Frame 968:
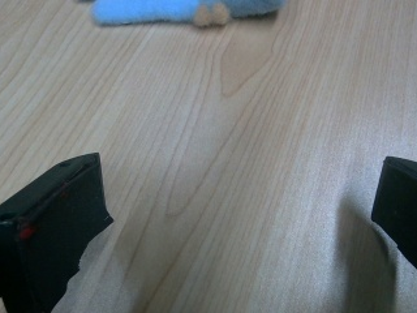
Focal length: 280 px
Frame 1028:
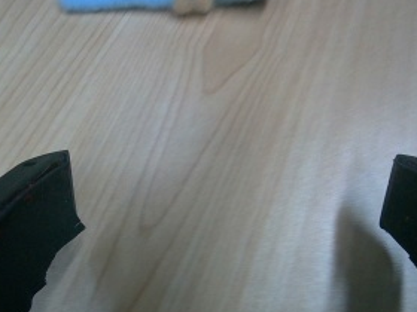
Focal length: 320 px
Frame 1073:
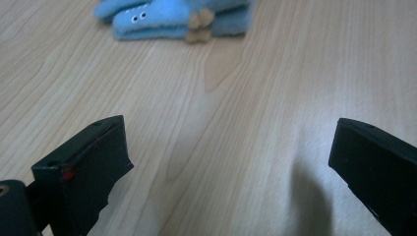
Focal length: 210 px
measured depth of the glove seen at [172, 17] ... 14.8 centimeters
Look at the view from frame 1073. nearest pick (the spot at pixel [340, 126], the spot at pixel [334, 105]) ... The spot at pixel [340, 126]
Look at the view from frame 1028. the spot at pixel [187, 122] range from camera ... 12.4 centimeters
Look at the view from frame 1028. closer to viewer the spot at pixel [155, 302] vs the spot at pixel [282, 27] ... The spot at pixel [155, 302]
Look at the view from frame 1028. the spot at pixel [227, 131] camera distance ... 12.1 centimeters
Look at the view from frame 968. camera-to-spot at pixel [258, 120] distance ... 12.1 centimeters
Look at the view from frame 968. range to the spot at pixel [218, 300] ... 9.2 centimeters
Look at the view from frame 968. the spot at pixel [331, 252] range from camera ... 9.5 centimeters
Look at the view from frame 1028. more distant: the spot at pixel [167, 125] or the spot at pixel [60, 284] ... The spot at pixel [167, 125]
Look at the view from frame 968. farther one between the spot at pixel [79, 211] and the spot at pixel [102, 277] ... The spot at pixel [102, 277]
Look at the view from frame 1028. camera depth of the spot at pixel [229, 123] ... 12.3 centimeters
